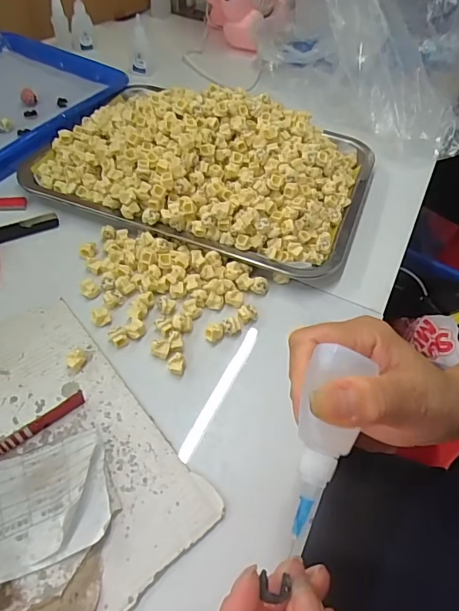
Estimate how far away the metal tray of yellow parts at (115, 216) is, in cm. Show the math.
Edges: (31, 156), (348, 257)
Real size ~ 36.0 cm
Apparent size = sqrt((348 - 31)**2 + (257 - 156)**2) = 333 px
Focal length ~ 450 px
Distance = focal length * real size / apparent size = 450 * 36.0 / 333 = 48.6 cm
